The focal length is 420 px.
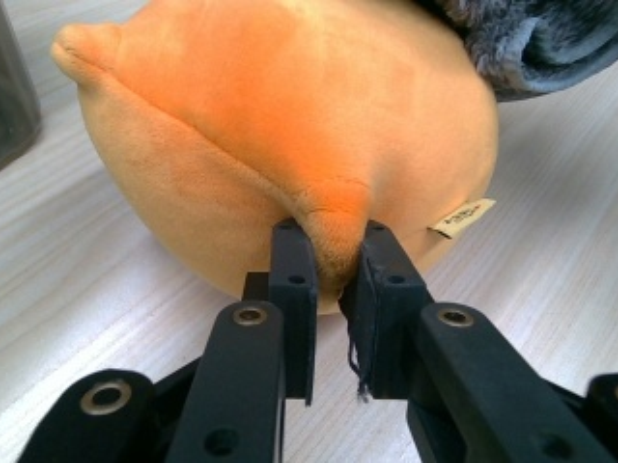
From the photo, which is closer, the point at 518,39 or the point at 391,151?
the point at 391,151

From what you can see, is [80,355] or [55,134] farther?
[55,134]

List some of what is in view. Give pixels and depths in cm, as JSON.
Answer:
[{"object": "orange plush", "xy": [288, 126], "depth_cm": 10.3}]

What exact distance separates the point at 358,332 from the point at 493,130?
0.09 meters

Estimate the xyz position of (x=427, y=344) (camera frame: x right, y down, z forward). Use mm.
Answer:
(19, 18, 69)

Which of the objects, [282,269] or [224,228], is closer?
[282,269]

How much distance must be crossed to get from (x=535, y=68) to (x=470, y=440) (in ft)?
0.47

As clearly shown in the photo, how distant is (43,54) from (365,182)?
9.46 inches

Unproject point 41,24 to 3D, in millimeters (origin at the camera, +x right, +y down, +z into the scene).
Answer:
(-168, -131, 253)

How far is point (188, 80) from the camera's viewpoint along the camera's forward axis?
0.303 feet

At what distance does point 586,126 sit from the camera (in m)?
0.27

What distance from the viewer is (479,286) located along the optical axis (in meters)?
0.19

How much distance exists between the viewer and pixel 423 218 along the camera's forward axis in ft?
0.36

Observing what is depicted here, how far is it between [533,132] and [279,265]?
237mm

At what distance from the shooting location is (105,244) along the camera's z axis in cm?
17.6

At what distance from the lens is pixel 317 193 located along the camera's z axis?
90 millimetres

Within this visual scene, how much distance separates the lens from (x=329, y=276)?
0.302ft

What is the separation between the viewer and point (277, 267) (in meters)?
0.08
